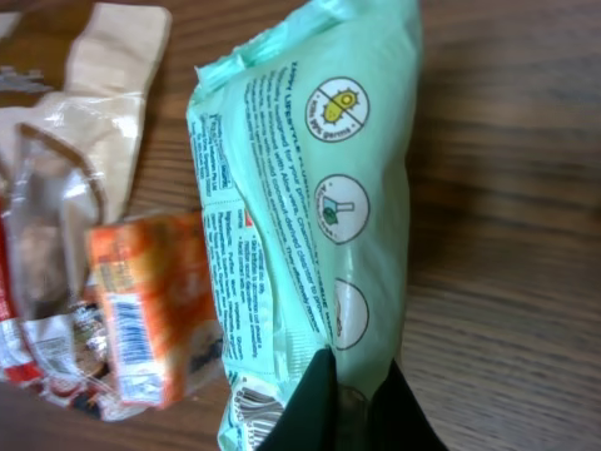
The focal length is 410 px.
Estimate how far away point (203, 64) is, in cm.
18.8
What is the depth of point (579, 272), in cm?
13.9
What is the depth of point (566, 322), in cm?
14.3
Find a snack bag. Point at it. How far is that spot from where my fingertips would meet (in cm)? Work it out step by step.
Where the fingertips would meet: at (360, 373), depth ~ 9.5 cm
Snack bag: at (145, 251), depth ~ 15.5 cm
Ahead = object depth - fingertip depth = 15.5 - 9.5 = 6.0 cm
Right of the fingertips ~ -8.2 cm
Down from the fingertips ~ -2.4 cm
Total distance = sqrt(ahead**2 + right**2 + down**2) = sqrt(6.0**2 + (-8.2)**2 + (-2.4)**2) = 10.4 cm
